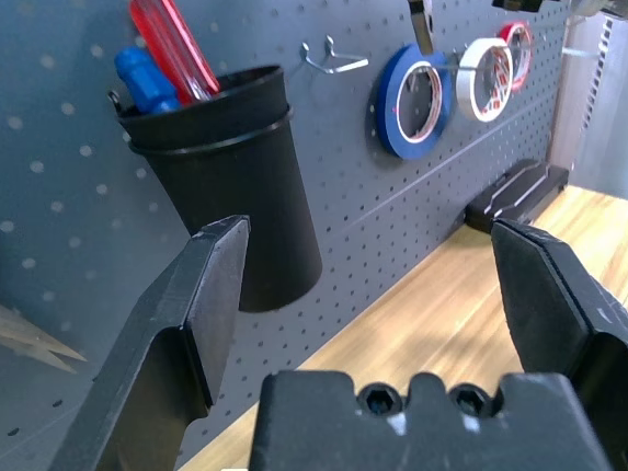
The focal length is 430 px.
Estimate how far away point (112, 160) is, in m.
0.252
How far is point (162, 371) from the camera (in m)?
0.078
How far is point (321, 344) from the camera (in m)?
0.461
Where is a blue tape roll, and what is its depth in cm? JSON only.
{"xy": [406, 147], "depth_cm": 44.2}
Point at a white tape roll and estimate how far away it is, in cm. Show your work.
Position in the image: (484, 52)
Edges: (478, 120), (490, 38)
Span in the image = √((490 - 478)² + (120 - 38)²) = 83 px
Real span ≈ 8.6 cm
Distance from the camera = focal length × real span / span in the image = 430 × 8.6 / 83 = 44.6 cm
